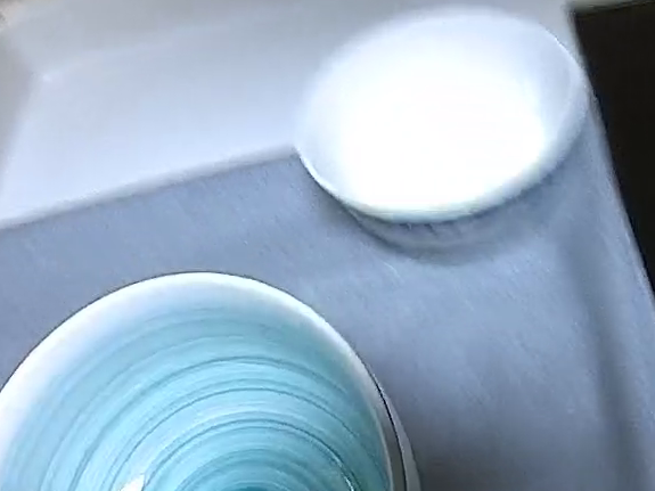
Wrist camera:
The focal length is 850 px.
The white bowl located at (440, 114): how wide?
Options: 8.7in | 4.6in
4.6in
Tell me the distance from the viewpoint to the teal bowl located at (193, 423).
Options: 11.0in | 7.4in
7.4in
